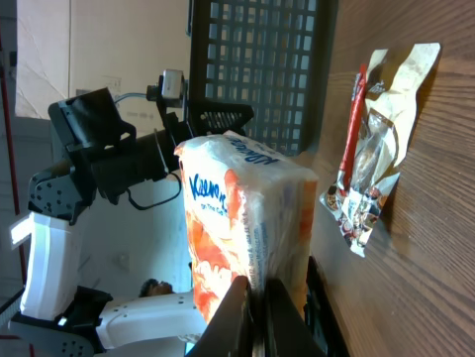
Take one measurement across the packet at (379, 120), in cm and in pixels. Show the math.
True size ≈ 21.7 cm
Opposite edges: (342, 235), (403, 48)
Size in pixels = √((403 - 342)² + (235 - 48)²) = 197 px
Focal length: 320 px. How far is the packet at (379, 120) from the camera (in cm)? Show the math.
Distance = focal length · true size / size in pixels = 320 · 21.7 / 197 = 35.2 cm
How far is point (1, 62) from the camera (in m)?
3.435
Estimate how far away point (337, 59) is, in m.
0.601
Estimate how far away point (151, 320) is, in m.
0.502
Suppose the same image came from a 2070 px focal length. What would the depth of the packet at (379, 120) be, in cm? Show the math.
Distance = focal length · true size / size in pixels = 2070 · 21.7 / 197 = 228.0 cm
